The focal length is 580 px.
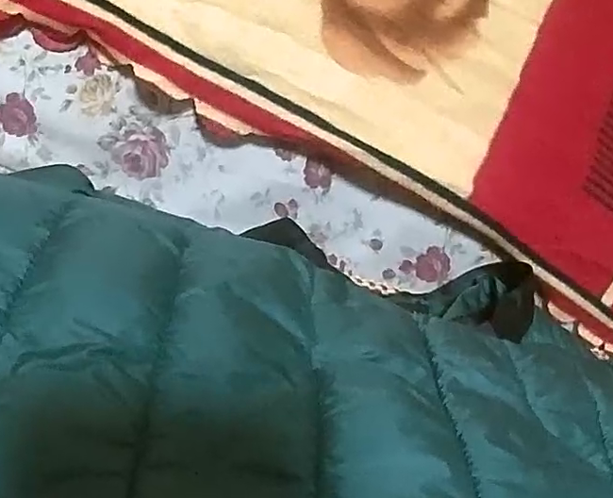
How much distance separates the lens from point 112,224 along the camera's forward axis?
7.90 inches

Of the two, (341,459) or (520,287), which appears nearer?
(341,459)

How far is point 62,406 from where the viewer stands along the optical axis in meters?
0.134

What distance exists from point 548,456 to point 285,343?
0.105 meters

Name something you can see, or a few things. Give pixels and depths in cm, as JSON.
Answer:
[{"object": "green quilted puffer jacket", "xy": [183, 440], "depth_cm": 13.9}]

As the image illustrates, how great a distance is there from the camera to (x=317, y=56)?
32.0 cm

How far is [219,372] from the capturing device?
163mm

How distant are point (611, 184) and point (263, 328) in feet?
0.998

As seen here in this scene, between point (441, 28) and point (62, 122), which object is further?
point (441, 28)

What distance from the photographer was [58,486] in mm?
116

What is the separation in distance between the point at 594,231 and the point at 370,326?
0.777 feet

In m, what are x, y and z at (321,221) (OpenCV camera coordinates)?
(0.009, -0.017, 0.344)

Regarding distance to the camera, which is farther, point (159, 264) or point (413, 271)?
point (413, 271)

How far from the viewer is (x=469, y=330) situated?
0.254 meters

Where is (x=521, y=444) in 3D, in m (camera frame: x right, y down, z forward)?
(0.077, 0.066, 0.187)

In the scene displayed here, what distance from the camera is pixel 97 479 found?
0.121 metres

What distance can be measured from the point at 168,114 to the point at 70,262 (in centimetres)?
15.9

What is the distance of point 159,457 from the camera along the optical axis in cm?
13.3
